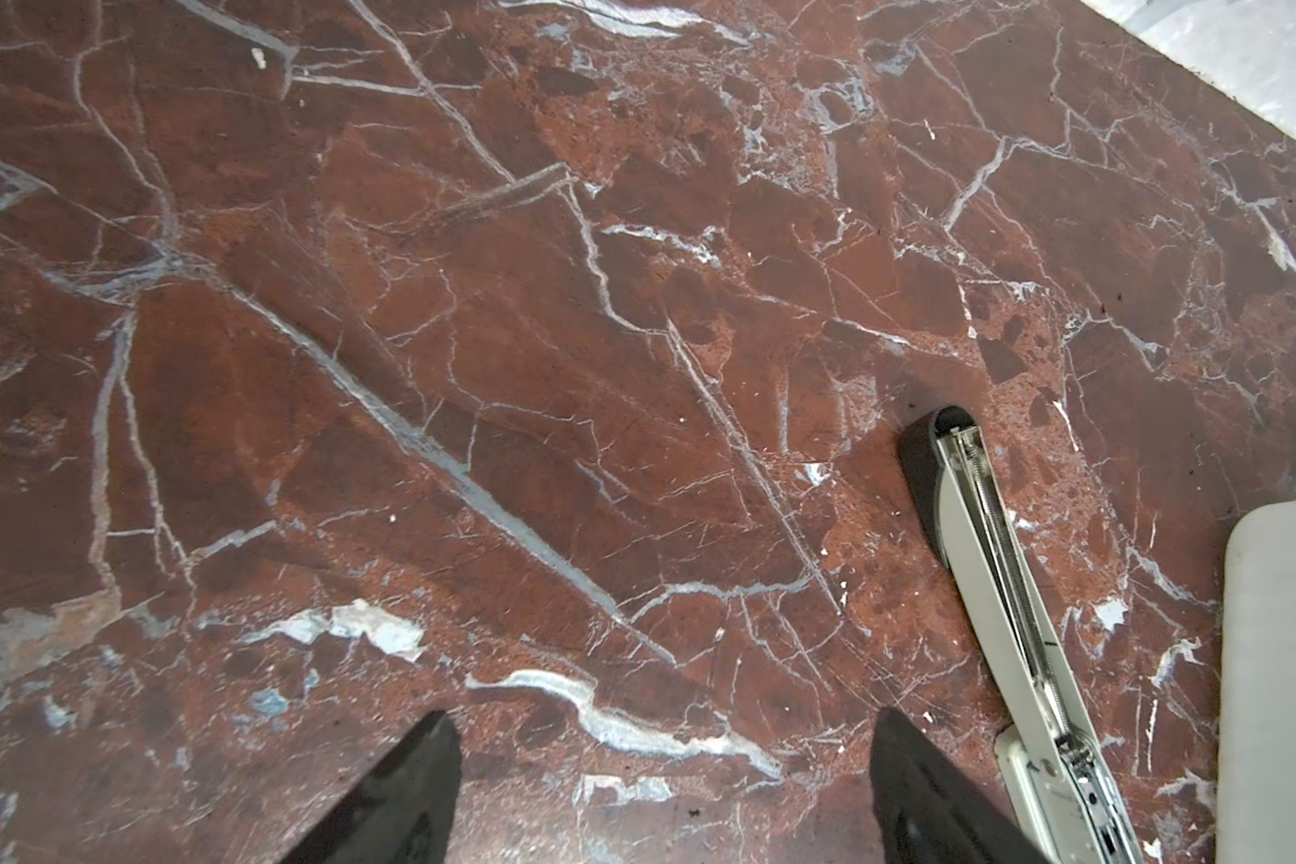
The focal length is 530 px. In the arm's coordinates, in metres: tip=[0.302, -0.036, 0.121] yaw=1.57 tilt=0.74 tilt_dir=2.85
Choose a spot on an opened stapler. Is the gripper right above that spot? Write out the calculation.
Opened stapler: pixel (975, 541)
Spot straight below the gripper: (579, 656)
Error right in the picture ≈ 0.163 m
Error up in the picture ≈ 0.041 m
Picture right, in the arm's axes = (cos(yaw), sin(yaw)) = (cos(1.57), sin(1.57)) = (0.001, 1.000)
Picture up, in the arm's axes = (-sin(yaw), cos(yaw)) = (-1.000, 0.001)
Move = error right × picture right + error up × picture up = 0.163 × (0.001, 1.000) + 0.041 × (-1.000, 0.001) = (-0.041, 0.163) m
Target = tip + move = (0.302, -0.036) + (-0.041, 0.163) = (0.261, 0.127) m
Distance to move = √((-0.041)² + 0.163²) = 0.168 m
Lined up (within 0.02 m)? 0.168 ≥ 0.02, so no
